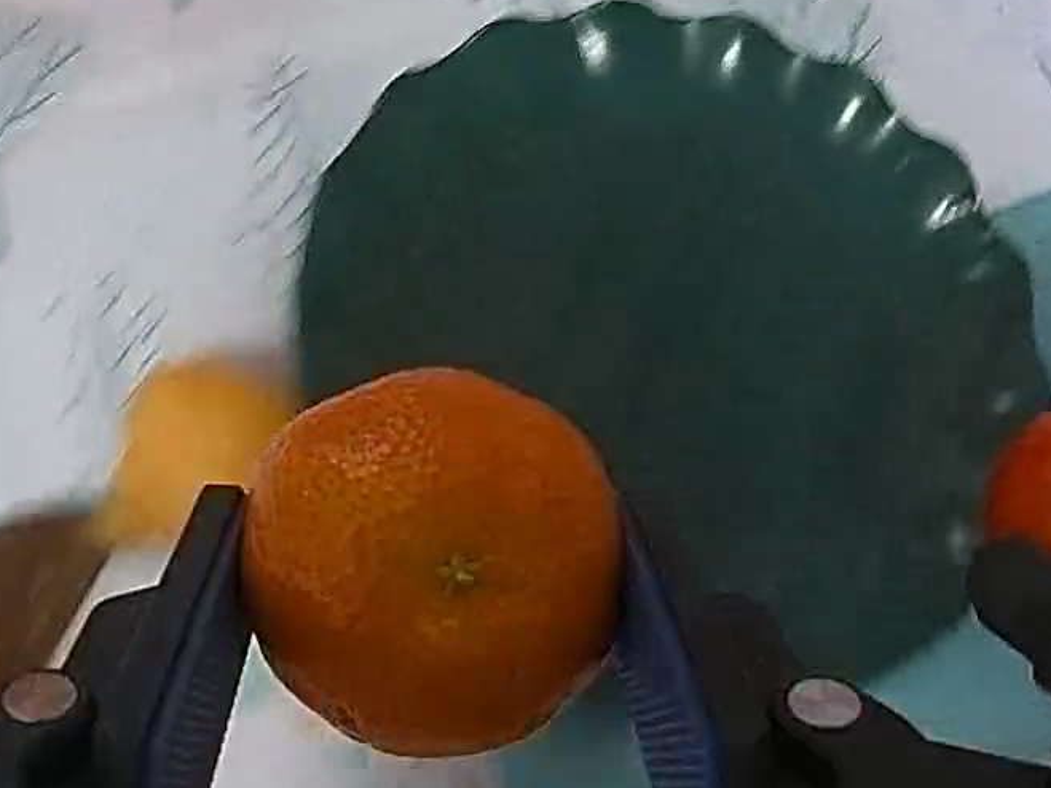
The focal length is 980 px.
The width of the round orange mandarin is 41 mm.
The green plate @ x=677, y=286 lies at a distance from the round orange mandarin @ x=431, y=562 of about 226 mm.
